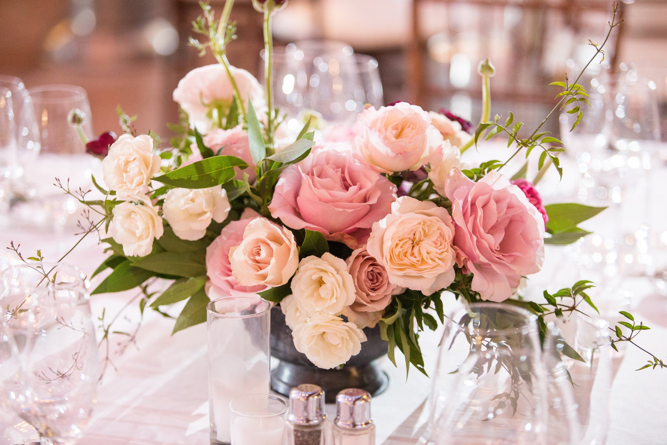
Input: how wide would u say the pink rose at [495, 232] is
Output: 0.088 meters
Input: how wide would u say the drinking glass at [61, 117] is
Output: 0.075 meters
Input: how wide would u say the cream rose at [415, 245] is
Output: 0.094 meters
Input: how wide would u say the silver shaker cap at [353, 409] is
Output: 0.032 meters
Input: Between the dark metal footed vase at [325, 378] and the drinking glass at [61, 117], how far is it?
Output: 0.559 meters
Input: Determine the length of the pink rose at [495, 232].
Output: 0.134 meters
